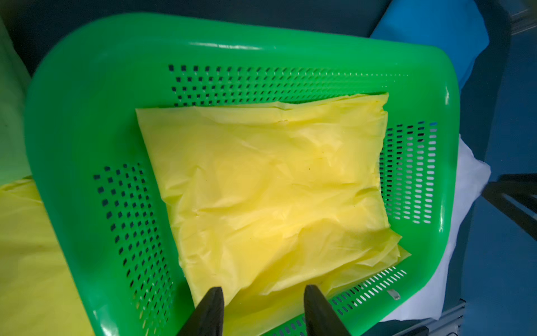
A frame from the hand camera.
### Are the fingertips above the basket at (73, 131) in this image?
No

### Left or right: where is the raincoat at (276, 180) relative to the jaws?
Right

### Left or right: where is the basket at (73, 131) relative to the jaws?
Left

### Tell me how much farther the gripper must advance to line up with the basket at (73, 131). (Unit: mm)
36 mm

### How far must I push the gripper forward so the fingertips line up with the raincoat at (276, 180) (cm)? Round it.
11 cm

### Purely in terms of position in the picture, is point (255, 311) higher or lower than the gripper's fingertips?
Lower

